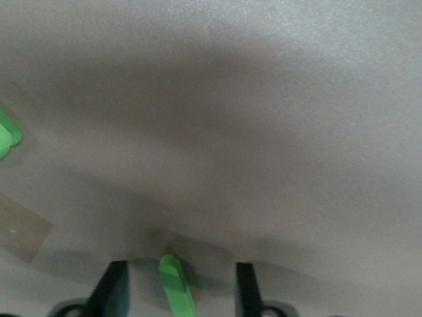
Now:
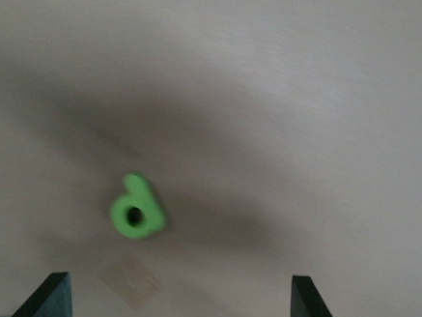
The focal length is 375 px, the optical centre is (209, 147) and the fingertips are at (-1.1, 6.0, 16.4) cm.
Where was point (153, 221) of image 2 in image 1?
out of view
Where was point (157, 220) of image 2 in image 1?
[4, 135]
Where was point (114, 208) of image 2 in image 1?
out of view
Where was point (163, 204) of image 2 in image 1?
[8, 111]
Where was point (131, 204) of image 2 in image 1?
out of view
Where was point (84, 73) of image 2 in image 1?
out of view
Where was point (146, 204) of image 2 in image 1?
out of view
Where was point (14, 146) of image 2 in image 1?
out of view
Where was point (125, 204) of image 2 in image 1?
out of view
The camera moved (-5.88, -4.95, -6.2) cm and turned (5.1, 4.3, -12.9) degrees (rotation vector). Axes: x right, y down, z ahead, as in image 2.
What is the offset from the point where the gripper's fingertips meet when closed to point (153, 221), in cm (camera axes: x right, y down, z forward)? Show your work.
In image 1: out of view, so can't triangulate
Estimated depth: about 19.6 cm
Right of the camera = (x - centre x) * depth / focal length = (153 - 209) * 19.6 / 375 = -2.9 cm
Down from the camera = (y - centre y) * depth / focal length = (221 - 147) * 19.6 / 375 = 3.9 cm
Offset = (right, down, depth) - fingertips = (-2.9, 3.9, 19.6) - (-1.1, 6.0, 16.4) = (-1.8, -2.1, 3.2) cm
Between the fingers? no
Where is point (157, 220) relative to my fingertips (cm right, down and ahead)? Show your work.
In image 1: (4, 135)
Lens distortion: small
With the camera's turn undone = (4, 135) rotated by (-5.1, -4.3, 12.9) degrees = (-28, 118)
Parallax in x = -28 - 157 = -185 px
Pixels from centre = -28 - 209 = -237 px
Depth = (focal length * move right - pixels from centre * move ahead) / parallax = (375 * (-5.88) - (-237) * (-6.2)) / (-185) = (-2205 - 1469.4) / (-185) = -3674.4 / (-185) = 19.9 cm
Right of the camera = (x - centre x) * depth / focal length = (157 - 209) * 19.9 / 375 = -2.8 cm
Down from the camera = (y - centre y) * depth / focal length = (220 - 147) * 19.9 / 375 = 3.9 cm
Offset = (right, down, depth) - fingertips = (-2.8, 3.9, 19.9) - (-1.1, 6.0, 16.4) = (-1.7, -2.1, 3.5) cm
Between the fingers? no
